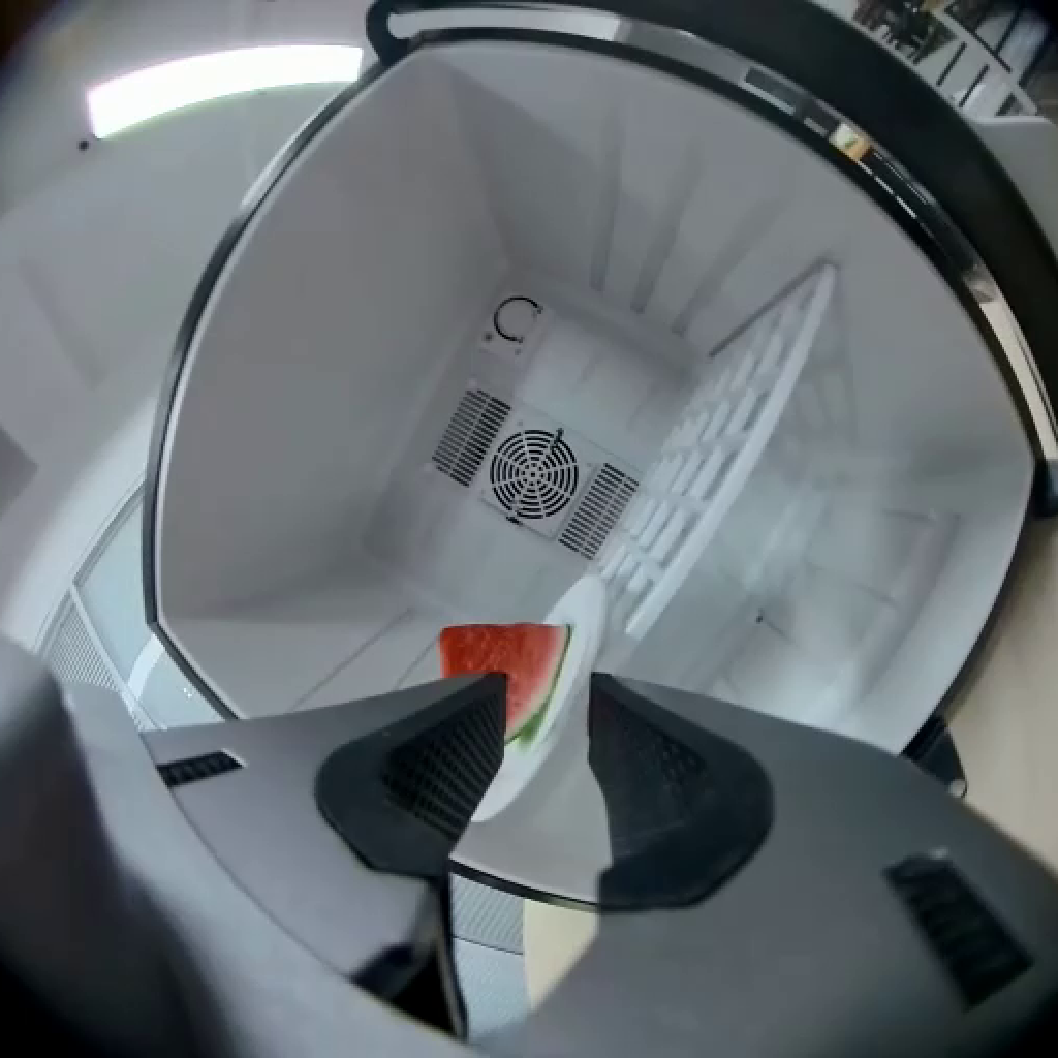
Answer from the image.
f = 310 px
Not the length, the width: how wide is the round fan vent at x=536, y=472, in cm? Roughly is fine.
Around 8 centimeters across.
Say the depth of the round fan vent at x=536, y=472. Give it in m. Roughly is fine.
Approximately 0.29 meters.
